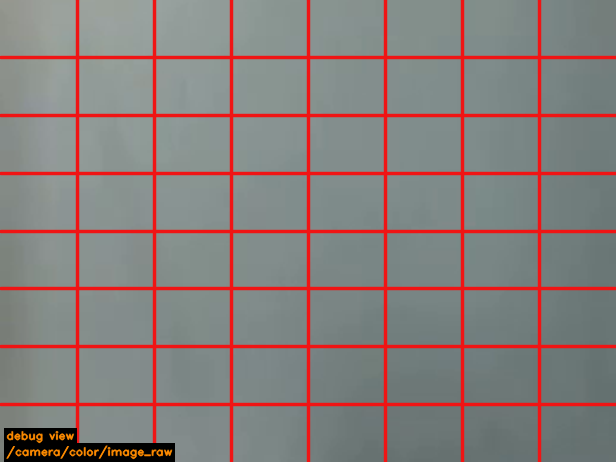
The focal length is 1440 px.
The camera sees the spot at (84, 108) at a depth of 7 inches.
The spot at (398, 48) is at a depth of 7 inches.
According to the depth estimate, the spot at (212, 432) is 7 inches from the camera.
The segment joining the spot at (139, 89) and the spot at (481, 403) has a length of 2 inches.
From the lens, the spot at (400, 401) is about 6 inches away.
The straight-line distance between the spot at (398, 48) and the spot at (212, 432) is 2 inches.
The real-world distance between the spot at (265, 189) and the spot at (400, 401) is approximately 1 inch.
